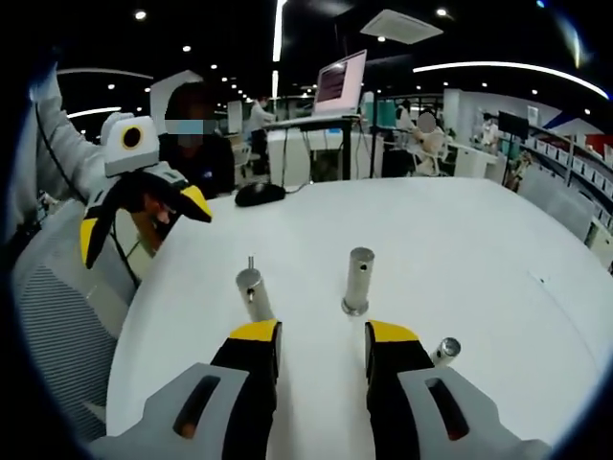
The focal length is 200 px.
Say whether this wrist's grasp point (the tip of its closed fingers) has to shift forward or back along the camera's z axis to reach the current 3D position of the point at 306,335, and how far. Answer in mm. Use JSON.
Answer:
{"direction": "forward", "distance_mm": 36}

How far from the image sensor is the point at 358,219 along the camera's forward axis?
13.30 inches

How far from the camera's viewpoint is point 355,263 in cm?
15.2

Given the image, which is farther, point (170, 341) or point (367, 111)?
point (367, 111)

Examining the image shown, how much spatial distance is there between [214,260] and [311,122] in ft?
1.434

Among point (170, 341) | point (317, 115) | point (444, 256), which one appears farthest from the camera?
point (317, 115)

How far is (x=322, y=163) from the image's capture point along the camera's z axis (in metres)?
2.328

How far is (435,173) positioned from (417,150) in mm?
335

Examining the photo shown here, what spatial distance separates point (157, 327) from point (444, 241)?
40.4 cm

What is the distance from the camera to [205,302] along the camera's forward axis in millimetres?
189

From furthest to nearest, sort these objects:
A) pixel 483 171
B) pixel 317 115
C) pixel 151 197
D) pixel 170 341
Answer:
pixel 483 171, pixel 317 115, pixel 151 197, pixel 170 341

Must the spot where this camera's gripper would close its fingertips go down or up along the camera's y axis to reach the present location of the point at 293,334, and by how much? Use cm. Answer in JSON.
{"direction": "down", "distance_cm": 2.6}

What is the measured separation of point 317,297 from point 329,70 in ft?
2.755

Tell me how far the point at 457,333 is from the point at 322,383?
133 millimetres

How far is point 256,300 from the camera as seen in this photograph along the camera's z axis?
0.131 meters

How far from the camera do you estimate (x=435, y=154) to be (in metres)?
1.786

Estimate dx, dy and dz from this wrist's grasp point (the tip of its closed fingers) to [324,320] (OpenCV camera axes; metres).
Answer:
(0.004, 0.017, 0.049)

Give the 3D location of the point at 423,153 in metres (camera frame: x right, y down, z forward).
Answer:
(1.157, -0.860, 1.827)

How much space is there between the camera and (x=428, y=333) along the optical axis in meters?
0.150

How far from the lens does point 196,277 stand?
0.728 feet

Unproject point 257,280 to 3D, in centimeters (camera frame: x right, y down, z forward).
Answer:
(-4.0, 3.1, 13.2)

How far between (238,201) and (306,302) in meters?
0.280

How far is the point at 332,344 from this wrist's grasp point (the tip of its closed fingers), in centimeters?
4.2

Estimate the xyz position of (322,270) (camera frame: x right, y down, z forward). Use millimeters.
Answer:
(8, 42, 234)

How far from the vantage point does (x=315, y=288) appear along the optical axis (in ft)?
0.688

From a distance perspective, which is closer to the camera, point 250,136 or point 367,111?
point 367,111
